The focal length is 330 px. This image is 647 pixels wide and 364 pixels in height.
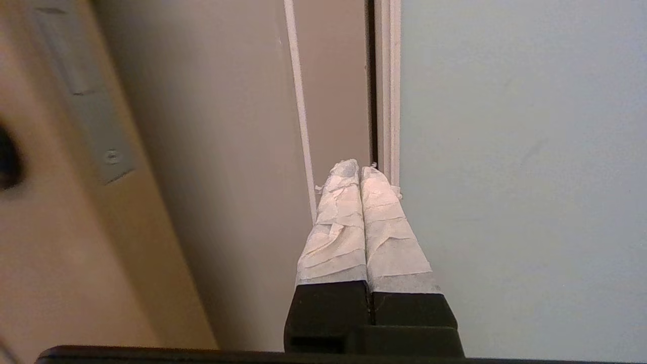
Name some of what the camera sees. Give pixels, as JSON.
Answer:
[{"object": "metal plate", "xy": [90, 110]}, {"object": "side board", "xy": [333, 76]}]

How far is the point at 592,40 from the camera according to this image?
0.25 m
